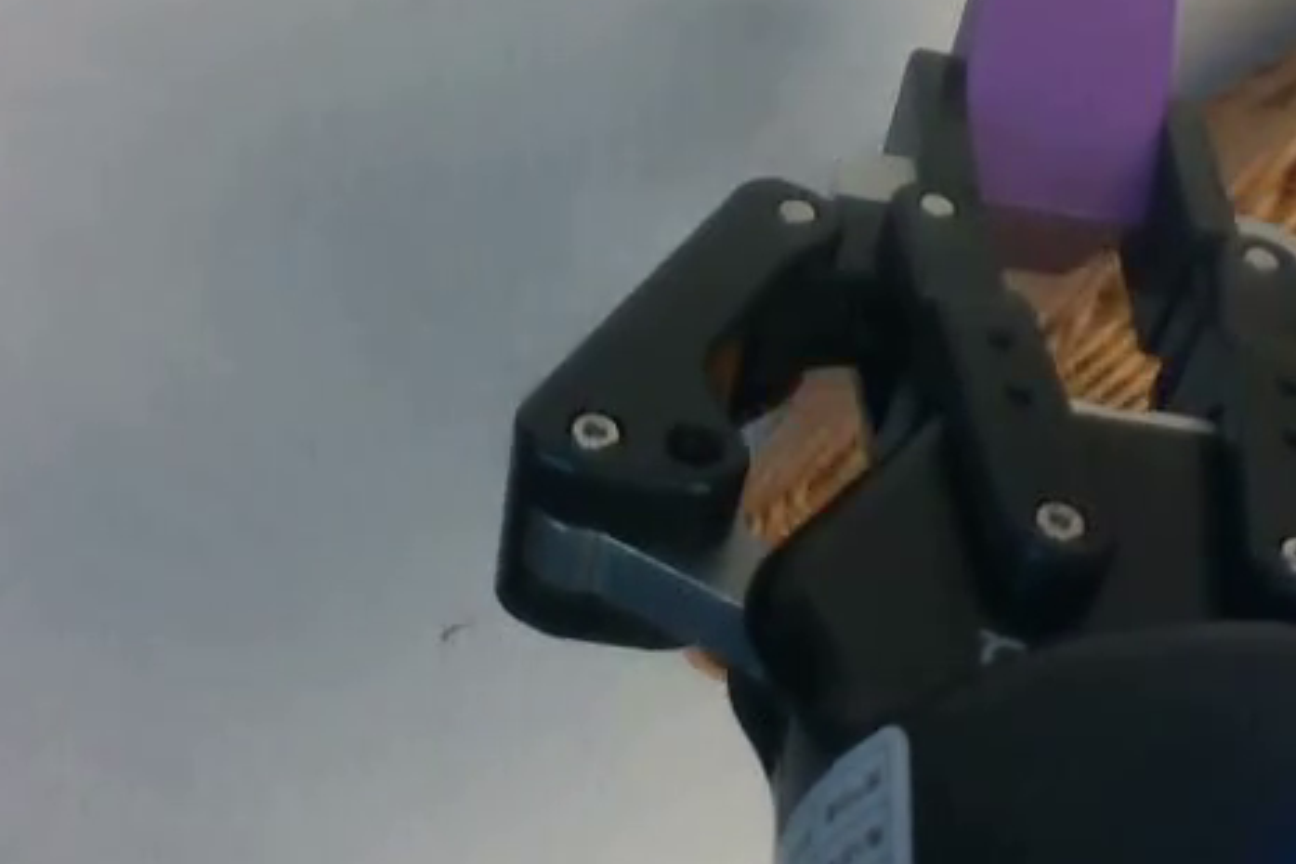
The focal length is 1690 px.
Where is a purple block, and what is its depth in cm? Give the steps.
Pixel: (1063, 87)
Opposite edges: (966, 62), (1166, 99)
Apparent size = √((1166 − 966)² + (99 − 62)²) = 203 px
Real size ≈ 2.6 cm
Depth = focal length × real size ÷ apparent size = 1690 × 2.6 ÷ 203 = 21.6 cm
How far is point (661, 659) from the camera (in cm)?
47.2
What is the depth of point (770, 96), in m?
0.356
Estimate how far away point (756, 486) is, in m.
0.339
